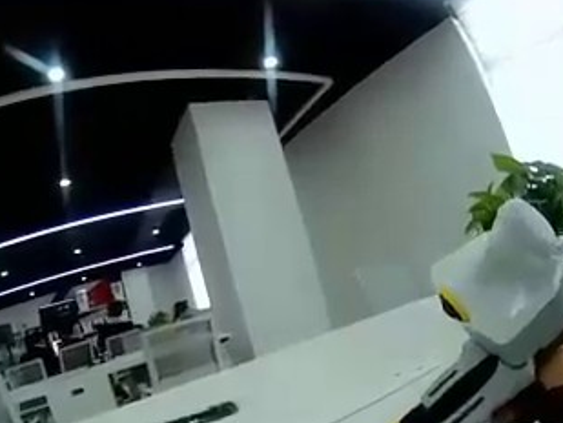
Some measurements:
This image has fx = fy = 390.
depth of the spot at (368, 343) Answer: 79cm
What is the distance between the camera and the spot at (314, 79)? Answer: 326cm
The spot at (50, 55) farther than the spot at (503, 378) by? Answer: 196cm
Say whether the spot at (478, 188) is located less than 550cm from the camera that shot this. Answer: yes
